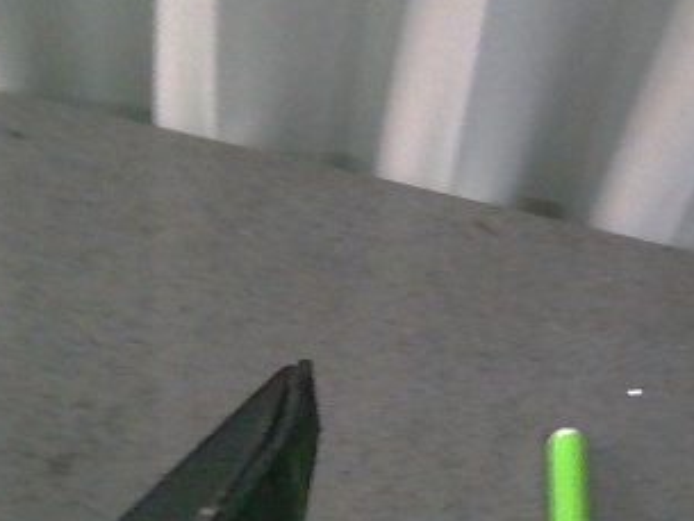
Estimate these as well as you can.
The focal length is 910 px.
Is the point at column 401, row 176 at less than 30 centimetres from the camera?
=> no
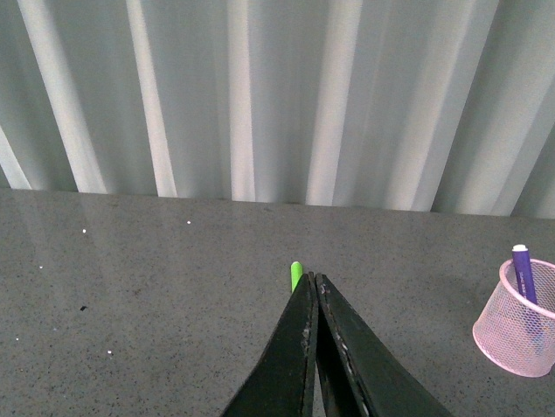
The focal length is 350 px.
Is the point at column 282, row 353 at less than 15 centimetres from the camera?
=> yes
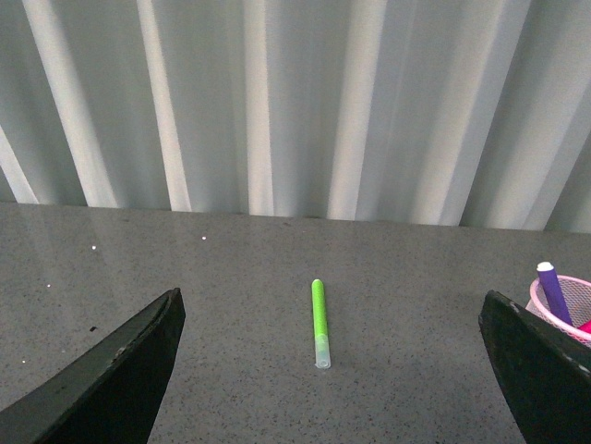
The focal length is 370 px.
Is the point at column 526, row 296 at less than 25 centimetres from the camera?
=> no
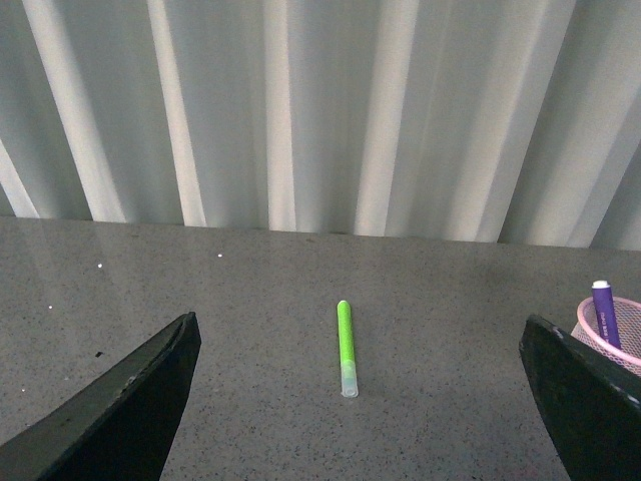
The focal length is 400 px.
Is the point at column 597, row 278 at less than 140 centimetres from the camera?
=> yes
